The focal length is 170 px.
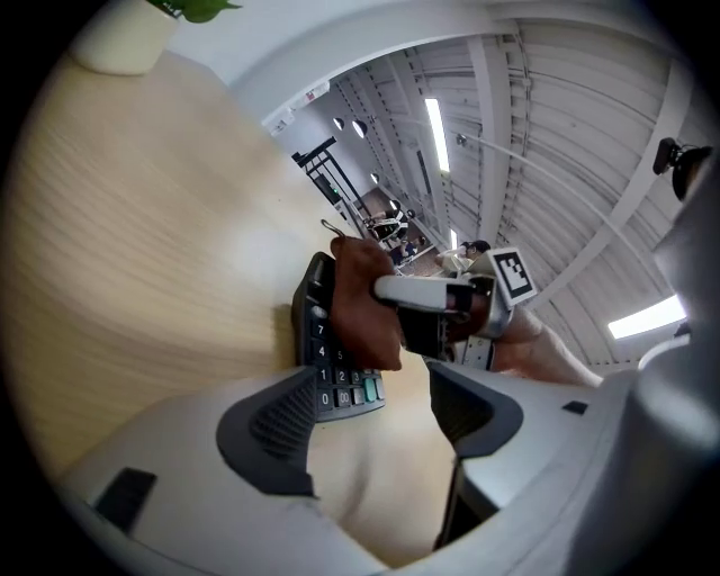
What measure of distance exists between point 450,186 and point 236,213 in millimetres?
4078

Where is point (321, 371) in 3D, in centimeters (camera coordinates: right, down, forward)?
(-4.2, 7.3, 12.5)

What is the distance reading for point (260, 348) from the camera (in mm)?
105

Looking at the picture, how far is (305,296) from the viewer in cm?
14.6

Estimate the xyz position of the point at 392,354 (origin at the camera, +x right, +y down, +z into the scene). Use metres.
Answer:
(0.018, 0.072, 0.158)

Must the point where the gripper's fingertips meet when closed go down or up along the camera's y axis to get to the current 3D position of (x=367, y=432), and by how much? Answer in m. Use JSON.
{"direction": "down", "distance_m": 0.104}

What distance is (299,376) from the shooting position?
0.233ft

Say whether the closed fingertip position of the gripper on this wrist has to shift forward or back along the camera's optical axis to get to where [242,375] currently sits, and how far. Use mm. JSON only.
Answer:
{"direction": "back", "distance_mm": 28}

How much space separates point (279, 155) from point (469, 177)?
334.4cm

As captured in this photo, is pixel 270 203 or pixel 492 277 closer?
pixel 492 277

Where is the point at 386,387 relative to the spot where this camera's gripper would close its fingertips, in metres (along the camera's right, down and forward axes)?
(0.012, 0.112, 0.130)

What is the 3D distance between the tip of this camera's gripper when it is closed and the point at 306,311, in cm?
7.7

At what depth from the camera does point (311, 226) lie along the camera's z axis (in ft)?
1.121

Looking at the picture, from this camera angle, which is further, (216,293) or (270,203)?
(270,203)

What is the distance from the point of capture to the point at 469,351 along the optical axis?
161 mm

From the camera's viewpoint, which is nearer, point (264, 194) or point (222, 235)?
point (222, 235)

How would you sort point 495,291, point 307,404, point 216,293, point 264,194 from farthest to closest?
1. point 264,194
2. point 495,291
3. point 216,293
4. point 307,404

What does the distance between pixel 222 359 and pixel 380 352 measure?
12.7 centimetres

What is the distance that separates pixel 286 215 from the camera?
25.9cm

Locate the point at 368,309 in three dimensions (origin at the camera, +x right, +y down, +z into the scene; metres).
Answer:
(-0.005, 0.028, 0.167)

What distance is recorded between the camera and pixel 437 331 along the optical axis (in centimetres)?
20.0

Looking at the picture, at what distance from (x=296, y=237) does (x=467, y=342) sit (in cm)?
27.7

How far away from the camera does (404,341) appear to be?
8.24 inches

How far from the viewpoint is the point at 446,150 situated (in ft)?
6.876

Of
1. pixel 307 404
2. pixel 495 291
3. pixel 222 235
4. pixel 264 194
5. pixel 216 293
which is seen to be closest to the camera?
pixel 307 404

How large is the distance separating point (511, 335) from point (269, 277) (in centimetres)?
26.7

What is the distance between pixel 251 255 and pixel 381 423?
0.785ft
